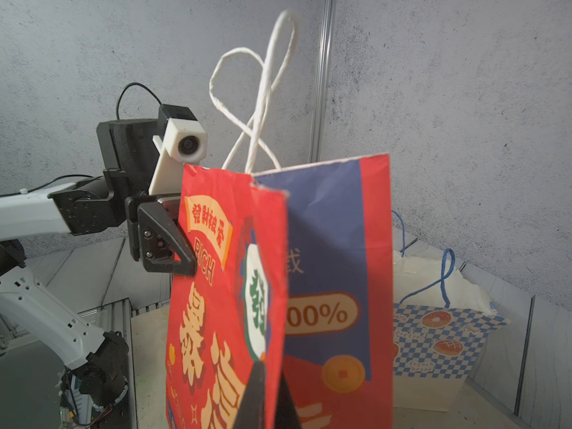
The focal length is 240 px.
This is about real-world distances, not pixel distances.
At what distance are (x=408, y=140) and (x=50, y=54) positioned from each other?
80.7cm

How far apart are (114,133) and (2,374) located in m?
0.687

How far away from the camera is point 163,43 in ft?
1.810

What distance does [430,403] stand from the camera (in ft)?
1.631

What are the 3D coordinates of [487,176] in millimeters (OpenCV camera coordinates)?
(411, -71, 534)

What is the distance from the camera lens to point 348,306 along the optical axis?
4.15 inches

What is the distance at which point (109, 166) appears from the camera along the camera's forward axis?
270 millimetres

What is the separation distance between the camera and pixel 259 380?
76 millimetres

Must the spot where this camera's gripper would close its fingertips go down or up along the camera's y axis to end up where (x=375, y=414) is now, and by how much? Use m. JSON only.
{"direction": "down", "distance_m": 0.031}

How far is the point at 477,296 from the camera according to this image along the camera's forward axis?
44.9 cm

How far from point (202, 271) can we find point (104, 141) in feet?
0.719

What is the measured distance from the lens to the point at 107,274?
2.154ft

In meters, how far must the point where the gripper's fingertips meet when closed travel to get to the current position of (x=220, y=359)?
0.047

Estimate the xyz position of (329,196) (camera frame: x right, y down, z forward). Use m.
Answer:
(0.017, -0.006, 0.099)

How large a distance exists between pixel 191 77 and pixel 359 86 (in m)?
0.468

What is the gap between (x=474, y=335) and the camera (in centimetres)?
42.9

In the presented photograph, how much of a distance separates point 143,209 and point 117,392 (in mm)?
485

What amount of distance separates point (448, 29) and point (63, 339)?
0.924 metres

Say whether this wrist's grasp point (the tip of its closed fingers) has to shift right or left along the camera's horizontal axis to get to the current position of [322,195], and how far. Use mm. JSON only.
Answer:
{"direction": "right", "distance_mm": 21}

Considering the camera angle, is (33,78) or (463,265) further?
(463,265)

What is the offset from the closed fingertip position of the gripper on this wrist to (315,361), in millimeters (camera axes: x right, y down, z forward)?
(20, 6, 13)

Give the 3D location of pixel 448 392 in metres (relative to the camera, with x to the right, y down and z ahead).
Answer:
(0.318, 0.327, 0.481)

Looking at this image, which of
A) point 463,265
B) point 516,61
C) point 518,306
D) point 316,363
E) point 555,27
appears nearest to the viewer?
point 316,363

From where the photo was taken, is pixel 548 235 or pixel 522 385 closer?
pixel 548 235

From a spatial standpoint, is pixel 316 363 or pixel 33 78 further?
pixel 33 78

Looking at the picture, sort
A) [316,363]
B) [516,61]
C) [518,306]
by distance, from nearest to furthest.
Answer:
1. [316,363]
2. [516,61]
3. [518,306]

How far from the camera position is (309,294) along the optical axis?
0.338 ft
